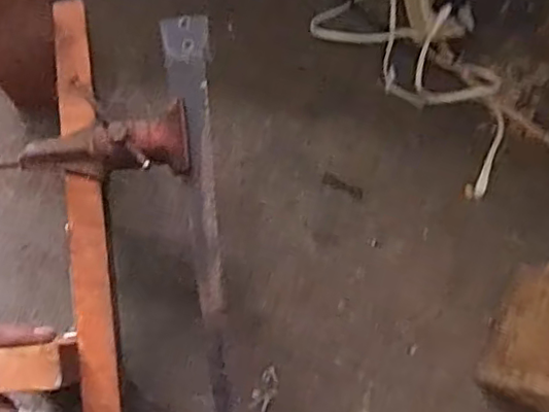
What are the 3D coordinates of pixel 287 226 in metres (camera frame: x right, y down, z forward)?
(0.009, 0.021, 0.737)

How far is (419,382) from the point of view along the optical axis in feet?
2.412

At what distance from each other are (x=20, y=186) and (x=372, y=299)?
41.5 centimetres

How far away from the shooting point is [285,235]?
736 mm

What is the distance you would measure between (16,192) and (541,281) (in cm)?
56.5

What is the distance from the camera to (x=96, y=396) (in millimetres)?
507

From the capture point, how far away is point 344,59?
2.573 feet

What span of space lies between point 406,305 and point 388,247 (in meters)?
0.065

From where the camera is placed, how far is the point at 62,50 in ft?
1.749

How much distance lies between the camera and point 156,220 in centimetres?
69.7

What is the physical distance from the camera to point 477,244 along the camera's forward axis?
0.770 m

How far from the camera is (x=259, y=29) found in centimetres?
77.5

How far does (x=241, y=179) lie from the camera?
0.723 metres

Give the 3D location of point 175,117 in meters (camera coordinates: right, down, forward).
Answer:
(-0.084, -0.073, 0.507)

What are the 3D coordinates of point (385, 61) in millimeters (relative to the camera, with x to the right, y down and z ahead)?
(126, -176, 787)
